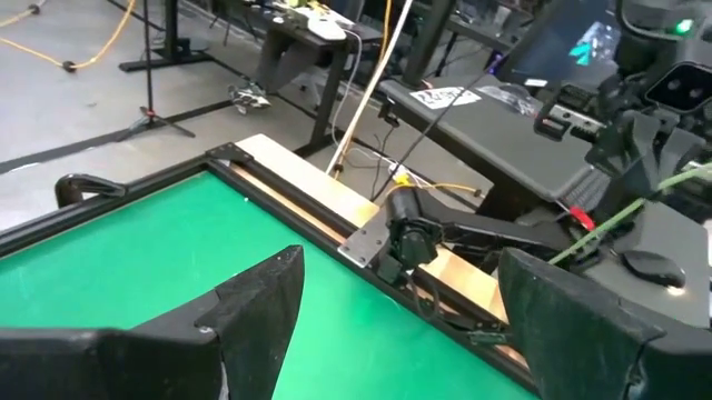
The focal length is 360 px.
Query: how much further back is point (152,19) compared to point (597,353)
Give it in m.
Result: By about 2.950 metres.
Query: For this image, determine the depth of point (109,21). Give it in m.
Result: It's about 2.840 metres away.
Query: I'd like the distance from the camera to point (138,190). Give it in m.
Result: The camera is 0.526 metres from point (138,190).
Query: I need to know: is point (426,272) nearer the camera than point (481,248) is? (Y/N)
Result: N
